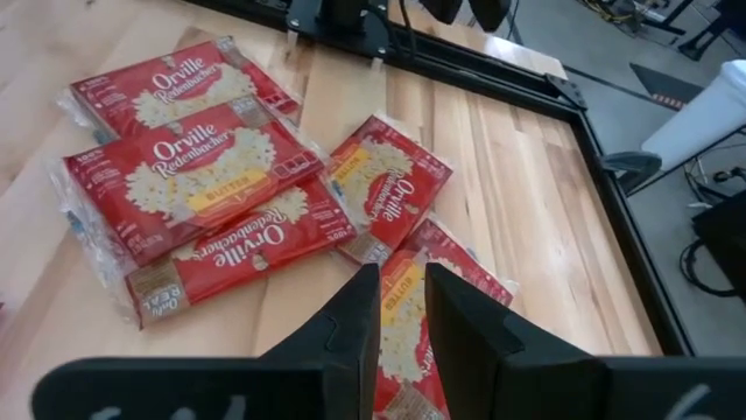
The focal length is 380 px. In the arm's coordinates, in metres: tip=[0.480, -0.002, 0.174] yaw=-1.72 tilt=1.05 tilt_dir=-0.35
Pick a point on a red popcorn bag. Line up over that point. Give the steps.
Red popcorn bag: at (410, 398)
Going straight down, the gripper lands at: (300, 401)
Gap right in the picture ≈ 0.070 m
Gap up in the picture ≈ 0.003 m
Picture right, in the arm's axes = (cos(yaw), sin(yaw)) = (cos(-1.72), sin(-1.72)) = (-0.149, -0.989)
Picture up, in the arm's axes = (-sin(yaw), cos(yaw)) = (0.989, -0.149)
Move = gap right × picture right + gap up × picture up = 0.070 × (-0.149, -0.989) + 0.003 × (0.989, -0.149) = (-0.007, -0.070) m
New position = tip + move = (0.480, -0.002) + (-0.007, -0.070) = (0.473, -0.072) m
Distance to move = √((-0.007)² + (-0.070)²) = 0.070 m
Lined up to begin with (within 0.02 m)? 0.070 ≥ 0.02, so no
